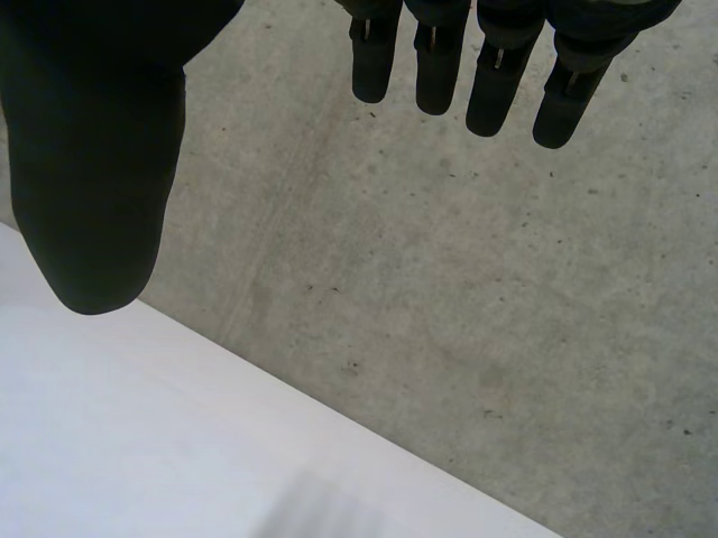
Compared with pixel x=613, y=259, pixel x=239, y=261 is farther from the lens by 11.6 cm.
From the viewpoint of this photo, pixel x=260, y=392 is 62.2 cm away.
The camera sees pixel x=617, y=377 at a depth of 59.0 cm.
